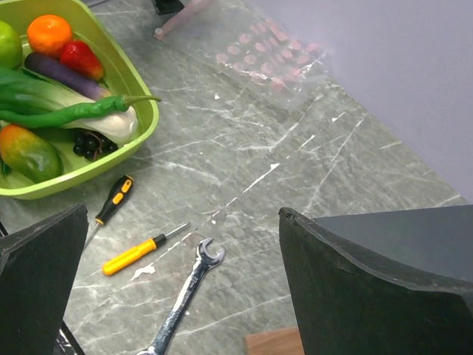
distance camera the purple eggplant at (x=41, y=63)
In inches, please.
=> 21.6
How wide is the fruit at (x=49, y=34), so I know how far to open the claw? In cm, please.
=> 7.3
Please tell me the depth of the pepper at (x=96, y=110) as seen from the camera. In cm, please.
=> 46.3
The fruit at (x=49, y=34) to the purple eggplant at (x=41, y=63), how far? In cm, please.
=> 6.1
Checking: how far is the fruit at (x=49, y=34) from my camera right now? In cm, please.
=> 57.0
